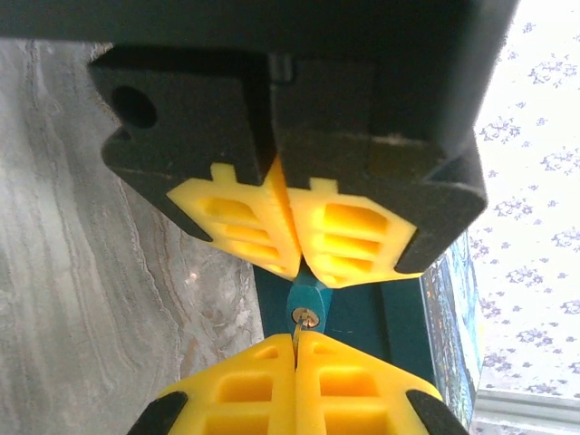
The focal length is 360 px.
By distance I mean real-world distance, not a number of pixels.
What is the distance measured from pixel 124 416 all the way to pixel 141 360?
16 millimetres

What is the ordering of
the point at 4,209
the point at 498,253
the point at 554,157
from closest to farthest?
the point at 4,209, the point at 554,157, the point at 498,253

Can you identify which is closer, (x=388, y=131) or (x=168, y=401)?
(x=388, y=131)

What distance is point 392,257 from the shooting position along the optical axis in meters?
0.067

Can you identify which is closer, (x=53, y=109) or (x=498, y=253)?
(x=53, y=109)

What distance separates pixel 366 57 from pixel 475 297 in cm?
21.7

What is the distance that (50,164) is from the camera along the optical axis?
0.096m

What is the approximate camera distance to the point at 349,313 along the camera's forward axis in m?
0.134

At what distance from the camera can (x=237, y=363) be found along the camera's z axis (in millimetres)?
75

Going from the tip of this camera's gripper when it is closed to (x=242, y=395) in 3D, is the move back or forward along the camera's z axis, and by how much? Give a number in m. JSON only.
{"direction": "back", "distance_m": 0.020}

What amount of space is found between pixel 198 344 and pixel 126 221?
0.052 meters

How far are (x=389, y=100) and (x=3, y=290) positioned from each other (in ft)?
0.322

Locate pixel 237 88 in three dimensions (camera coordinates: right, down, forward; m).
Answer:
(-0.006, -0.014, 0.037)

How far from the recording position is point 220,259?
14.5 centimetres

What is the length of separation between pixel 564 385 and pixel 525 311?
154mm

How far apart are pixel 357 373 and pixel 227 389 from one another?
1.05 inches

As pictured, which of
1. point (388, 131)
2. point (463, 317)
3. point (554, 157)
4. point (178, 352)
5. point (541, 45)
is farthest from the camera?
point (554, 157)

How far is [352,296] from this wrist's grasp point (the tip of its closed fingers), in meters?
0.044

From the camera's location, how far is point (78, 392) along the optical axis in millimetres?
94

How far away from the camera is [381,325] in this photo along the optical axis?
0.423 feet

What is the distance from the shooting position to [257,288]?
16.2 centimetres

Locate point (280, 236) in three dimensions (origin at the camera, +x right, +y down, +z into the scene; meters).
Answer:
(-0.002, 0.004, 0.070)

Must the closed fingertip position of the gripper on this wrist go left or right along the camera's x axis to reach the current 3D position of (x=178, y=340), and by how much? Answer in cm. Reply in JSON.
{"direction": "left", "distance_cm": 4.0}

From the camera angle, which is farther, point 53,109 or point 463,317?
point 463,317

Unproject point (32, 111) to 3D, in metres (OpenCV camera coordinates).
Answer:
(-0.070, -0.029, 0.094)

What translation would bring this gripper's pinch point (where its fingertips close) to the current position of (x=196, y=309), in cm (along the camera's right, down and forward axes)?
(-3.6, -0.1, 3.8)

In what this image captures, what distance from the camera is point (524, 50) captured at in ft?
1.433
